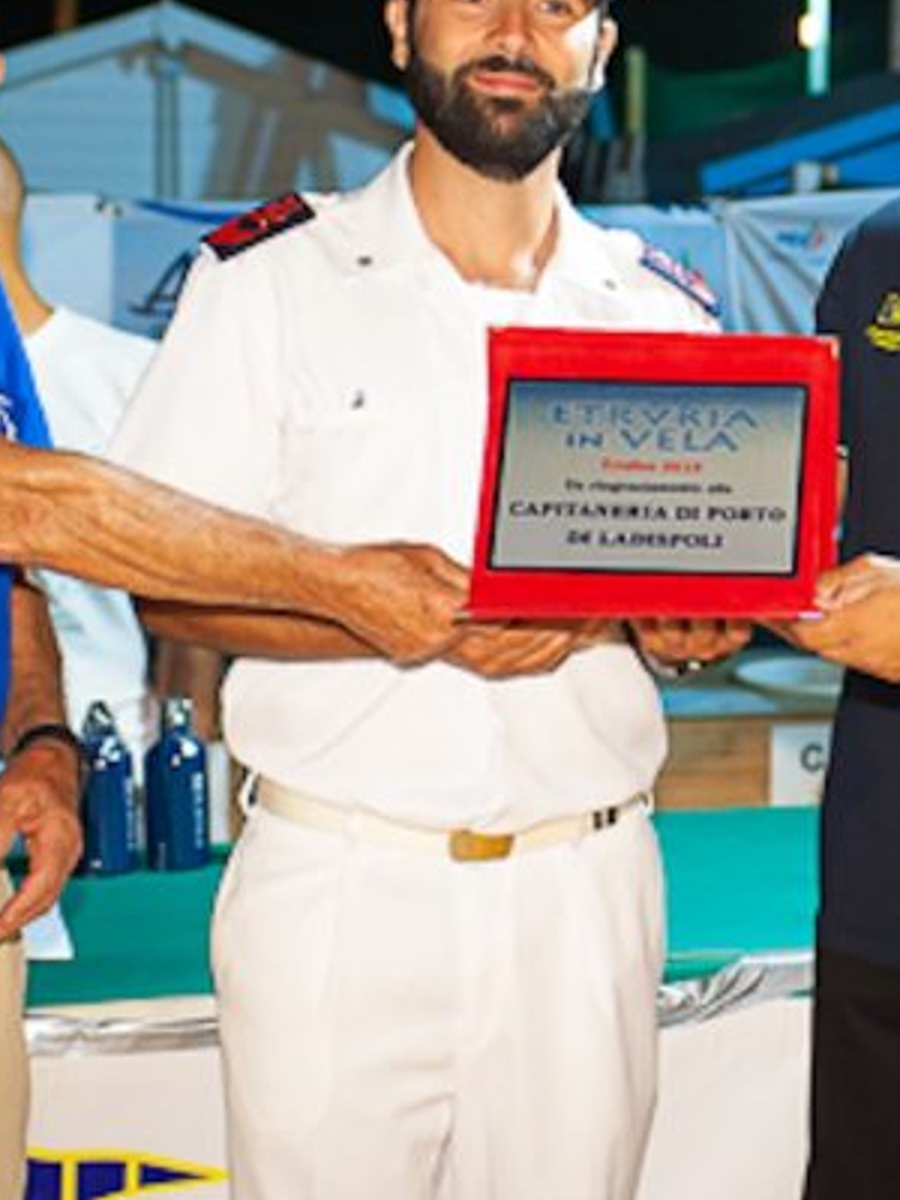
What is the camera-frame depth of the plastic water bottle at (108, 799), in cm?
445.7
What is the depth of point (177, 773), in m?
4.500
